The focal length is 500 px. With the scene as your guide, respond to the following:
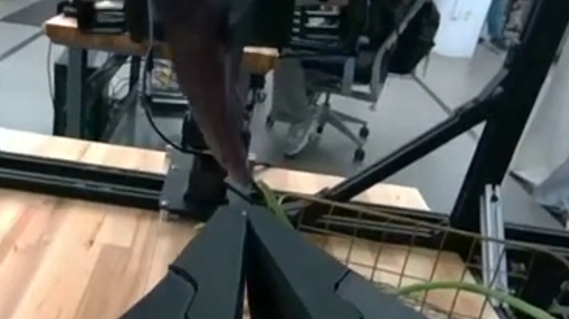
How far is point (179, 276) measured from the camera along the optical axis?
0.071 meters

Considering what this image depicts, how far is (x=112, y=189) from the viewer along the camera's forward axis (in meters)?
0.695

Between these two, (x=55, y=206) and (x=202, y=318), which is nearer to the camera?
(x=202, y=318)

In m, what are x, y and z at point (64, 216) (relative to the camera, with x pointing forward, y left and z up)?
(0.638, 0.294, -0.076)

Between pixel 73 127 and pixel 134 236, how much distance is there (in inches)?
52.23

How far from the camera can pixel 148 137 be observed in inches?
99.72

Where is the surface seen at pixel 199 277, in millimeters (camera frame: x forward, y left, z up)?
(71, 12, -17)

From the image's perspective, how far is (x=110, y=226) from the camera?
640 mm

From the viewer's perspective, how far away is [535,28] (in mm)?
624

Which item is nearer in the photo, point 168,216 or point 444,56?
point 168,216

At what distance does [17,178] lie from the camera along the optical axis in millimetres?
666

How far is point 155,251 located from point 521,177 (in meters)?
3.288

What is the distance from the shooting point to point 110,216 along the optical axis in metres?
0.661

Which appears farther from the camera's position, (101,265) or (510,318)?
(510,318)

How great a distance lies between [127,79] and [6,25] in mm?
2501

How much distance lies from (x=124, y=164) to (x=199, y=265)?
29.21 inches

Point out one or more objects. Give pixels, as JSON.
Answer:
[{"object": "eggplant", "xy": [199, 16]}]

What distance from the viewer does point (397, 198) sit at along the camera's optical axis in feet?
2.852
